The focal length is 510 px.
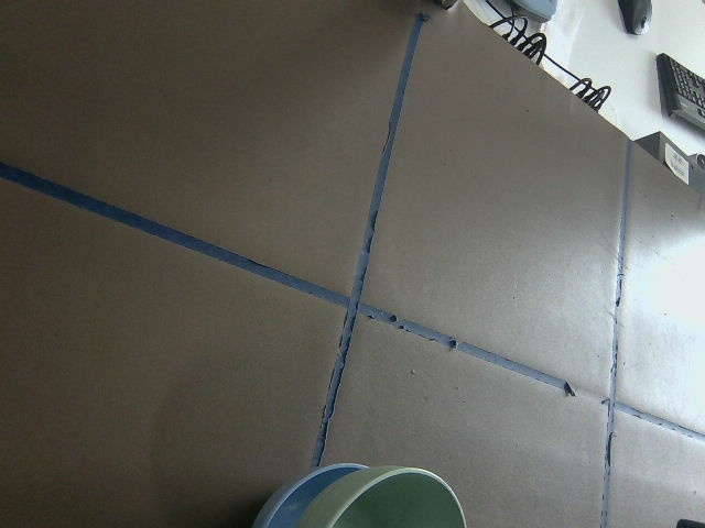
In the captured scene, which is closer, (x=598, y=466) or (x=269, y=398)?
(x=269, y=398)

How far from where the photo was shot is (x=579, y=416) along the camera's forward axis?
61.3 cm

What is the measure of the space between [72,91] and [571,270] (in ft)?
1.875

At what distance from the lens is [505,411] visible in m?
0.550

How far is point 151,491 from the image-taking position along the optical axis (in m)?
0.358

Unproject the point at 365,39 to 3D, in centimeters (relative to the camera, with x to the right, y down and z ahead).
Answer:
(1.3, -23.8, 53.3)

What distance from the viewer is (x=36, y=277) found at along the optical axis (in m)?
0.343

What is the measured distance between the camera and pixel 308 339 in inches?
17.42

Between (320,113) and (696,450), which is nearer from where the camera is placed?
(320,113)

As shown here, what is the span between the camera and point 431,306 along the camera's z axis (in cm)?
52.0

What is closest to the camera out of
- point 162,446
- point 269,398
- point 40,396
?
point 40,396

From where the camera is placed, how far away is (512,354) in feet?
1.872

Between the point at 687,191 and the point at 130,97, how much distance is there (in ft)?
2.832

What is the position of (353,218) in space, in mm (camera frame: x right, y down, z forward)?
(0, -46, 488)

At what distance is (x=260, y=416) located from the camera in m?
0.408

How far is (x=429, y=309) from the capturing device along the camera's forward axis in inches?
20.41

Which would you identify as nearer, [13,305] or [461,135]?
[13,305]

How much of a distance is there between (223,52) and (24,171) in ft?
0.624

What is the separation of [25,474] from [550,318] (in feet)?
1.754

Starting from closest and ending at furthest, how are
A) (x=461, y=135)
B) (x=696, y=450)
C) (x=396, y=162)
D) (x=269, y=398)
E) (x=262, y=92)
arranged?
(x=269, y=398), (x=262, y=92), (x=396, y=162), (x=461, y=135), (x=696, y=450)

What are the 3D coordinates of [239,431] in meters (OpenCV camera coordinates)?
(-0.088, 0.128, 0.398)

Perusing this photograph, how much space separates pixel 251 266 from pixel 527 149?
0.403m

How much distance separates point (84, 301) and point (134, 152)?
0.119 m
